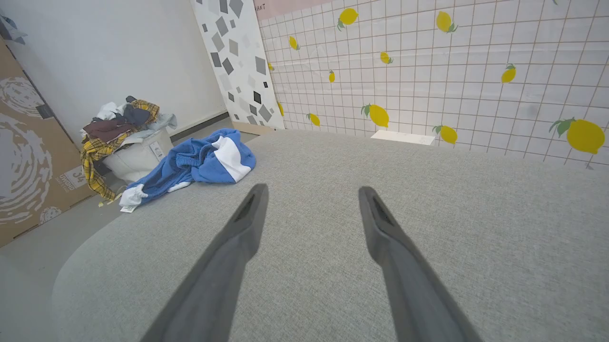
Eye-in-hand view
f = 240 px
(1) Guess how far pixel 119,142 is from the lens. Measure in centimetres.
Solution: around 116.3 cm
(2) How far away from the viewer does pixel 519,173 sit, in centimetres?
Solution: around 27.5 cm
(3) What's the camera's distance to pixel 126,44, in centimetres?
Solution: around 147.6 cm
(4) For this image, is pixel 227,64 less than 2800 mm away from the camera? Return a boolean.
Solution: true
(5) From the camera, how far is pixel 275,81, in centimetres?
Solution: around 118.9 cm
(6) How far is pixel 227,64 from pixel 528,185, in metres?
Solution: around 1.450 m
